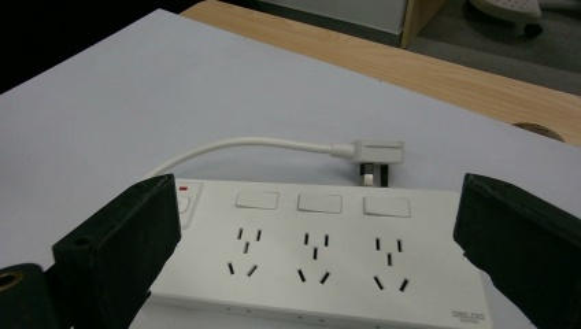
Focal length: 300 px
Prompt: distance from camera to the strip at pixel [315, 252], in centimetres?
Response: approx. 18.3 cm

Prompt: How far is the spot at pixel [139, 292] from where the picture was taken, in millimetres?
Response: approx. 71 mm

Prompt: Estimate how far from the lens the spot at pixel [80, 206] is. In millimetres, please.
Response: approx. 258 mm

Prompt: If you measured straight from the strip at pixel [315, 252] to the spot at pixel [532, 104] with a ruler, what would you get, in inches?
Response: approx. 11.0 in

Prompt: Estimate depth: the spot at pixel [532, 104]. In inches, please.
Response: approx. 11.6 in

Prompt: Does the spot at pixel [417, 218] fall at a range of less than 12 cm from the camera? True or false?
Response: false

